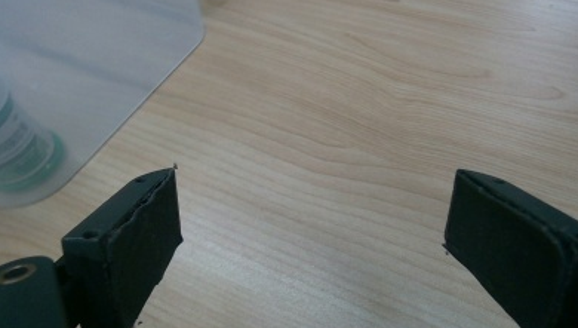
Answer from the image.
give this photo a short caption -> Two black gripper fingers reach over a light wood-grain surface, with a pale plastic item in the corner.
Find the depth of the point at pixel (x=104, y=52). Roughly is fine. -> 22 centimetres
Compare pixel (x=492, y=95) with the point at pixel (x=11, y=144): which one is closer to the camera? -> the point at pixel (x=11, y=144)
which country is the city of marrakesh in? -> Marrakesh is in Morocco.
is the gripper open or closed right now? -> open, with nothing between the fingers
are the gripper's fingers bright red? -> no, they're black
